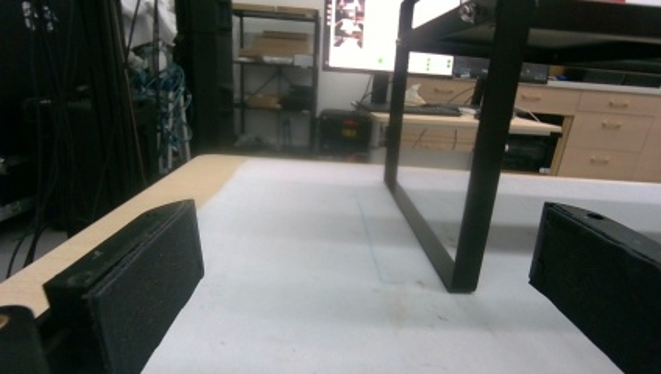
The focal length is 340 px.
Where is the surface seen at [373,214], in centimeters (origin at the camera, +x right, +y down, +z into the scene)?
(3.7, 2.3, 29.3)

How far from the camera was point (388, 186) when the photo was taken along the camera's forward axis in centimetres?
36.5

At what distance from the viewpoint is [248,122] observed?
314.5 centimetres

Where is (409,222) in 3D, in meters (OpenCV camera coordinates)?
(0.064, 0.028, 0.278)

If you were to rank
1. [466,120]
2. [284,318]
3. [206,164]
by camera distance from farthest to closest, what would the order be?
[466,120] > [206,164] > [284,318]

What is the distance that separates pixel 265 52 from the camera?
2.834m

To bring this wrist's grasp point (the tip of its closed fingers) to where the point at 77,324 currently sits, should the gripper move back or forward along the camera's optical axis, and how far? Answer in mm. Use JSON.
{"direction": "back", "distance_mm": 61}

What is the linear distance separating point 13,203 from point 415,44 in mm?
2058

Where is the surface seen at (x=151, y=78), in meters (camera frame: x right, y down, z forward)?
(-1.038, -0.632, 1.952)

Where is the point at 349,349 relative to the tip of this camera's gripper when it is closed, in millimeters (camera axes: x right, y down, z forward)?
(-1, 64, 34)

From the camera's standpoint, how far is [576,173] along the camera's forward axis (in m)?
2.543

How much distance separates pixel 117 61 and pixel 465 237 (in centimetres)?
108.3

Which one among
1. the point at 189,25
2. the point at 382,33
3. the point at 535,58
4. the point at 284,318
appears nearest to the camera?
the point at 284,318

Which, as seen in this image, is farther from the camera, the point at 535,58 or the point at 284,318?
the point at 535,58

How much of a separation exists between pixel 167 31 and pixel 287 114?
1.086 meters

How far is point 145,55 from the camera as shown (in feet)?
6.602

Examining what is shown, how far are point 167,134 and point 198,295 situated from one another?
2.031 metres

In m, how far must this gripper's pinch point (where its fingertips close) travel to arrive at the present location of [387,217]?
0.179

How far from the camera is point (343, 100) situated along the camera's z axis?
9.760 ft

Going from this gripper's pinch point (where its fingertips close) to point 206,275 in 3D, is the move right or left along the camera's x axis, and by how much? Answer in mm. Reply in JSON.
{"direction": "left", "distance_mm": 81}

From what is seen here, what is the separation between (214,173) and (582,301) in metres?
0.398

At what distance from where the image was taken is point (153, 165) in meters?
1.835

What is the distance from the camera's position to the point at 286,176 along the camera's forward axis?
0.377 m

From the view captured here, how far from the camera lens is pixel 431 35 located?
0.768 feet

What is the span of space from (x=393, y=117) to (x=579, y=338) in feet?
0.827

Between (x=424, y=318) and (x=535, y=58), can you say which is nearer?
(x=424, y=318)

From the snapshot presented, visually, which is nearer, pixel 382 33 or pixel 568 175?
pixel 382 33
